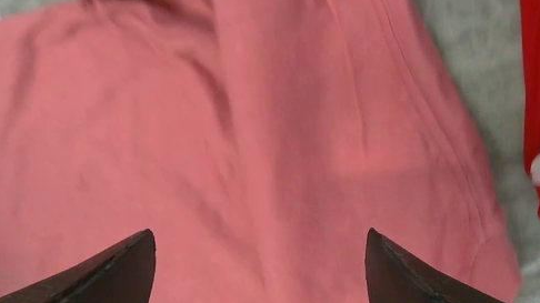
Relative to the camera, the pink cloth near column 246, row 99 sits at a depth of 24 cm.
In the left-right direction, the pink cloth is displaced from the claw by 1 cm to the left.
